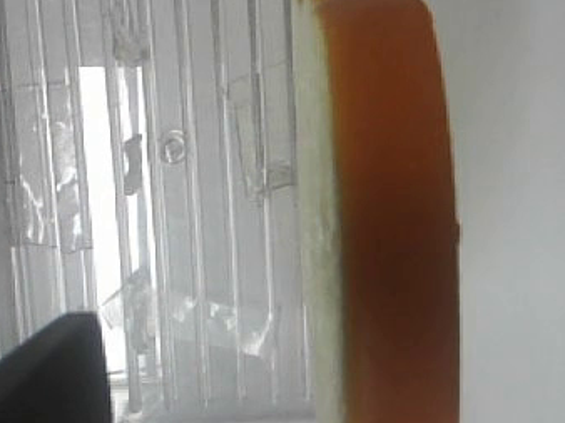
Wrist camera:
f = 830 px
> How far does the white bread slice sit from the gripper fingertips? Answer in a sentence.
The distance from the fingertips to the white bread slice is 1.9cm.
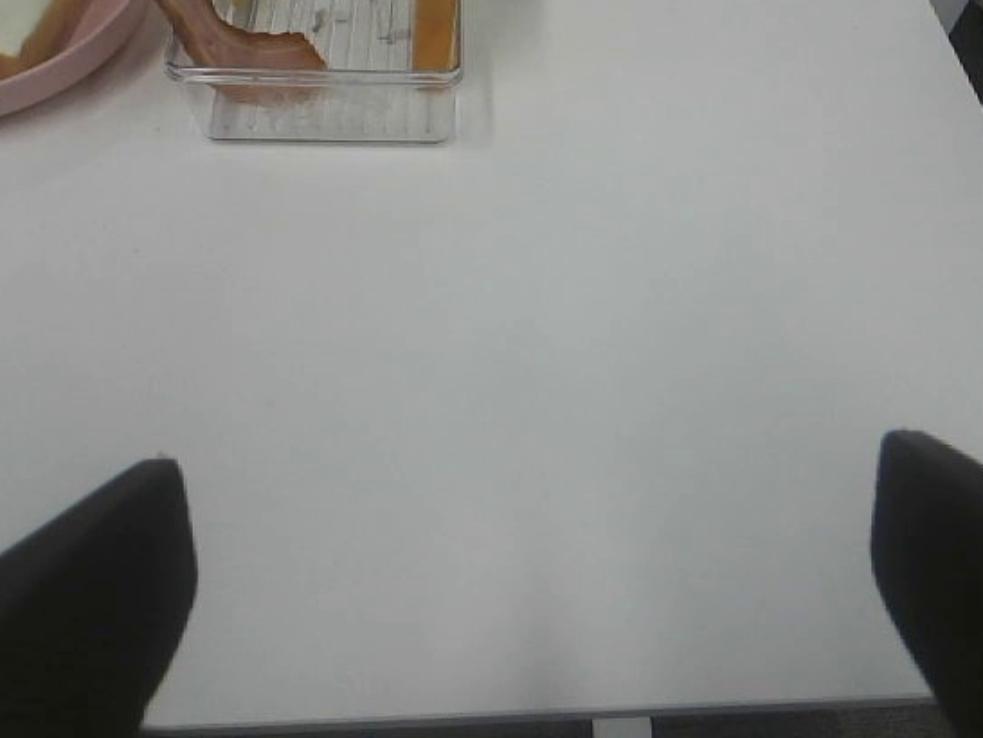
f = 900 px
> How far does the bacon strip sit from the gripper fingertips? Answer in a sentence.
The distance from the fingertips to the bacon strip is 37.0cm.
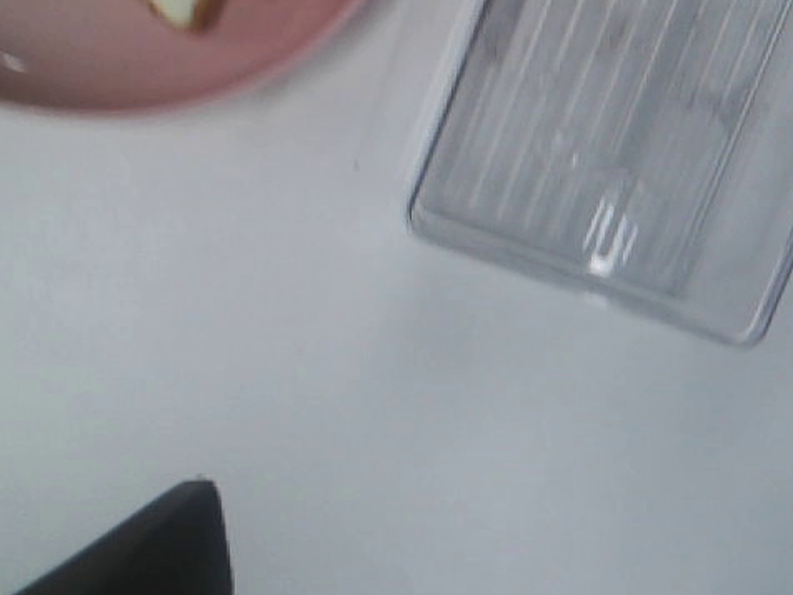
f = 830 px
> How far does the pink plate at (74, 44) sit from the gripper fingertips? Answer in a sentence.
The distance from the fingertips to the pink plate is 24.1cm.
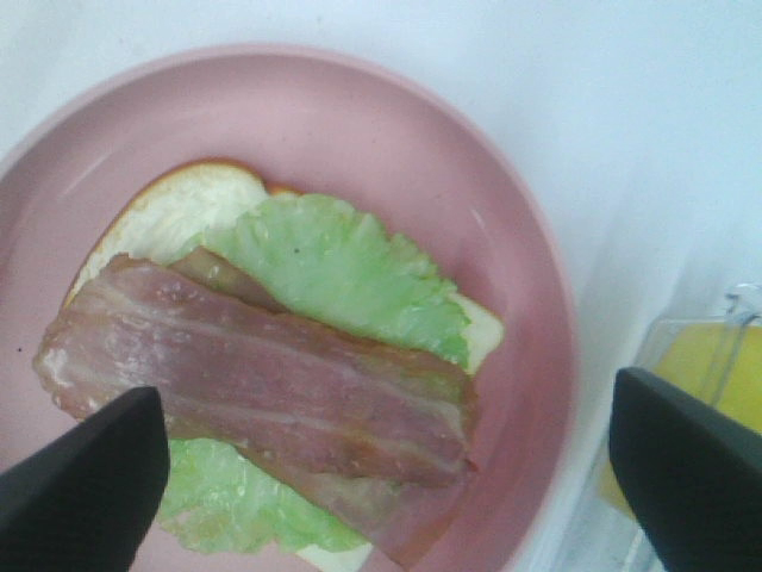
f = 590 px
> How far does the pink plate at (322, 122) sit from the gripper fingertips? Answer in a sentence.
The distance from the fingertips to the pink plate is 12.6cm.
